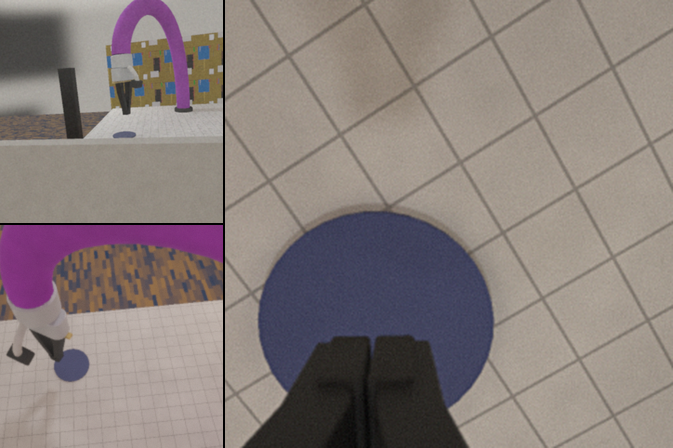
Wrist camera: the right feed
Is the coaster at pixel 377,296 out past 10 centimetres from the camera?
Yes.

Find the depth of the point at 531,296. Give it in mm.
About 192 millimetres.

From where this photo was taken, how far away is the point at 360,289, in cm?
About 18.3 centimetres.

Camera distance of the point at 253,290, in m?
About 0.184 metres.

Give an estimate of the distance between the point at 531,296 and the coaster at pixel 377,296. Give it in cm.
About 5.7 centimetres.

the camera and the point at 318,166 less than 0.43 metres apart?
Yes.

